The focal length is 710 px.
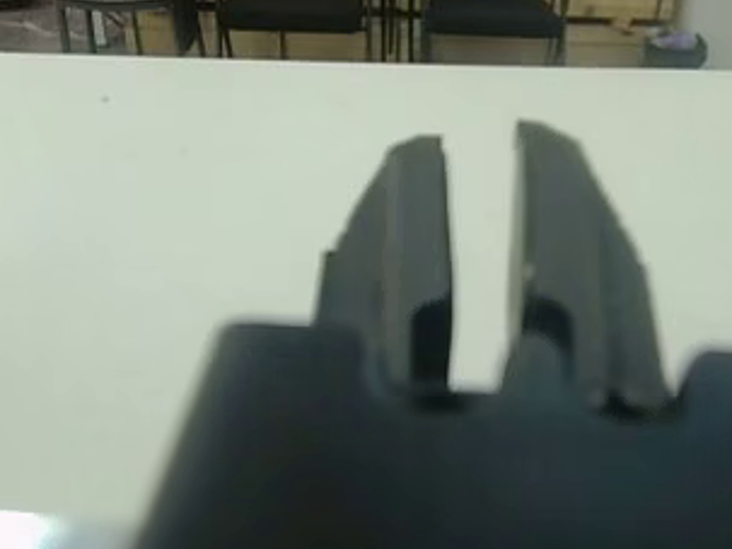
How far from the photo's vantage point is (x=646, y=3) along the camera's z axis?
7.631 feet

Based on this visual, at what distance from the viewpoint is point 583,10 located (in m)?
2.36

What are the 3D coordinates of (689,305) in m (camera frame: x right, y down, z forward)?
(0.142, 0.015, 0.299)

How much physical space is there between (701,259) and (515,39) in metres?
1.94

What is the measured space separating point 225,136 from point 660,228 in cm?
27.9

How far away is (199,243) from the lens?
36.4 cm

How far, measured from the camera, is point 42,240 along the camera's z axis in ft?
1.21

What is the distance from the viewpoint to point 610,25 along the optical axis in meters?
2.38

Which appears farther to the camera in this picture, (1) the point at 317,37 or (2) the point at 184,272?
(1) the point at 317,37

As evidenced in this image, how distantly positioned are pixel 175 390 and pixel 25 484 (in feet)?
0.17

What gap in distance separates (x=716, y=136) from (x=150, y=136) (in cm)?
37.7

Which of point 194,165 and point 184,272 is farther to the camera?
point 194,165

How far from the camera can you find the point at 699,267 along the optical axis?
0.33 m

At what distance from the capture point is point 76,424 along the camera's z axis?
26.6 centimetres

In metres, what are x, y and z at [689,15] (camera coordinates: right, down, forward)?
(1.142, -0.917, 2.330)

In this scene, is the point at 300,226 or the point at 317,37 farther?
the point at 317,37

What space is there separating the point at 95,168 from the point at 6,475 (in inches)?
8.98

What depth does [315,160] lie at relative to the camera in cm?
44.1

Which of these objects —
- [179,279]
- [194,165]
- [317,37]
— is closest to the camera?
[179,279]

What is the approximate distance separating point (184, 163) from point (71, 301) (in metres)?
0.14

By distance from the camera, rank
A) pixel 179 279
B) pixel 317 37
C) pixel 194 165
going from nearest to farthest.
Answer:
pixel 179 279, pixel 194 165, pixel 317 37

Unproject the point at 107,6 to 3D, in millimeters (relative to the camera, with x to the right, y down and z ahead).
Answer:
(-714, -751, 2061)

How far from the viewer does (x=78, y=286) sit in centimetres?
33.5
